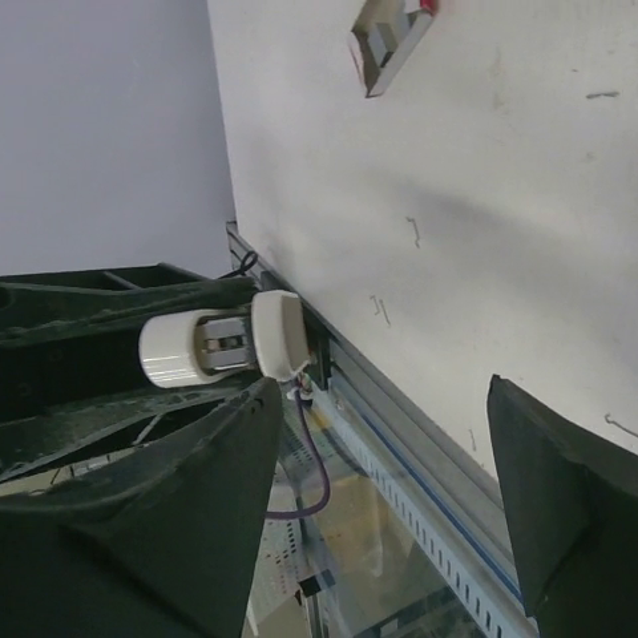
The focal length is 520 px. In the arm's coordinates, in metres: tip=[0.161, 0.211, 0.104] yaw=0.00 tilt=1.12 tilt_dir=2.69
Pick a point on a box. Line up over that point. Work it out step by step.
Box: at (390, 27)
Where the gripper would land: (609, 316)
Error right in the picture ≈ -0.154 m
Error up in the picture ≈ 0.098 m
Picture right, in the arm's axes = (cos(yaw), sin(yaw)) = (cos(0.00), sin(0.00)) = (1.000, 0.000)
Picture up, in the arm's axes = (-sin(yaw), cos(yaw)) = (0.000, 1.000)
Move = error right * picture right + error up * picture up = -0.154 * (1.000, 0.000) + 0.098 * (0.000, 1.000) = (-0.154, 0.098) m
Goal = tip + move = (0.161, 0.211) + (-0.154, 0.098) = (0.007, 0.309) m
Length of the move = sqrt((-0.154)^2 + 0.098^2) = 0.183 m
Already lined up (within 0.02 m)? 0.183 >= 0.02, so no
